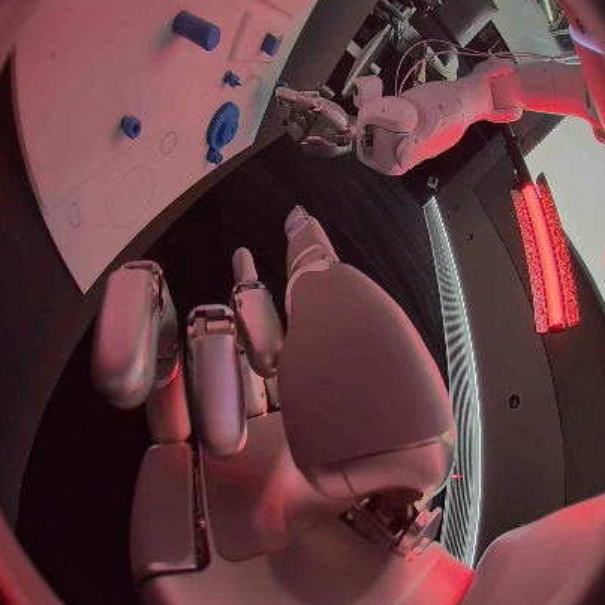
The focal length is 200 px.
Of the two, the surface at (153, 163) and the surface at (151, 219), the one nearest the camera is the surface at (153, 163).
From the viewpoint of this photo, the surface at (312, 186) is 1036 mm away.
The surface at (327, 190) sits 1113 mm from the camera.
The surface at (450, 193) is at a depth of 2150 mm.
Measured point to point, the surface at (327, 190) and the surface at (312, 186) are 121 mm apart.
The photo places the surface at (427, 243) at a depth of 1995 mm.
